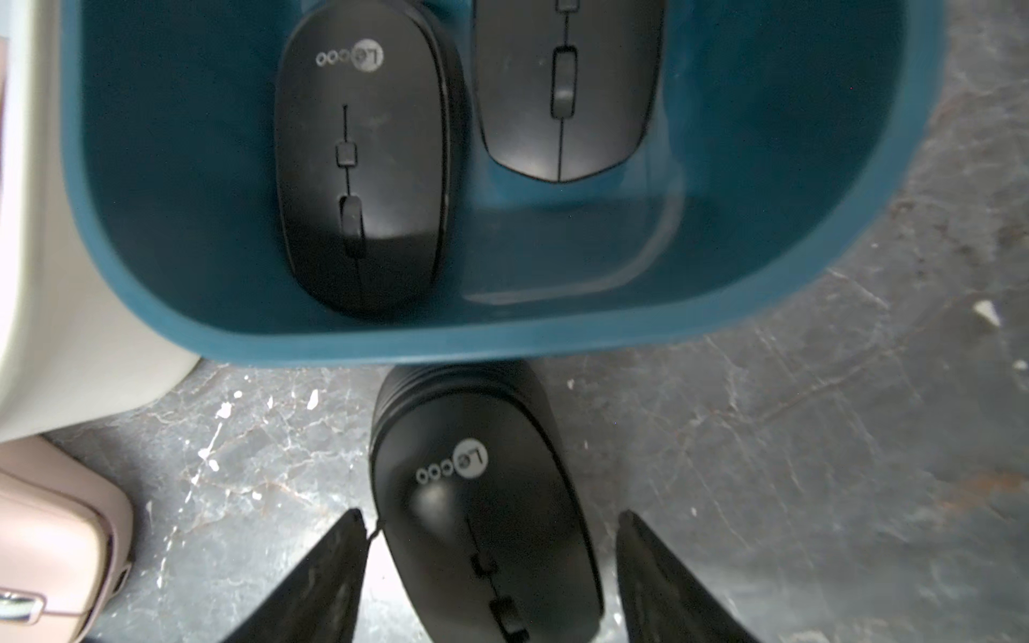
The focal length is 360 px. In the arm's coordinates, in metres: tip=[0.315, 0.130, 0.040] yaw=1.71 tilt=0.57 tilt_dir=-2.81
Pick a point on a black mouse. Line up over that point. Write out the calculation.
Black mouse: at (472, 472)
Spot straight below the gripper: (497, 527)
Gap right in the picture ~ -0.006 m
Gap up in the picture ~ 0.015 m
Picture right, in the arm's axes = (cos(yaw), sin(yaw)) = (cos(1.71), sin(1.71)) = (-0.139, 0.990)
Picture up, in the arm's axes = (-sin(yaw), cos(yaw)) = (-0.990, -0.139)
Move = gap right * picture right + gap up * picture up = -0.006 * (-0.139, 0.990) + 0.015 * (-0.990, -0.139) = (-0.014, -0.008) m
Goal = tip + move = (0.315, 0.130) + (-0.014, -0.008) = (0.301, 0.122) m
Length of the move = sqrt((-0.014)**2 + (-0.008)**2) = 0.016 m
Already lined up (within 0.02 m)? 0.016 < 0.02, so yes
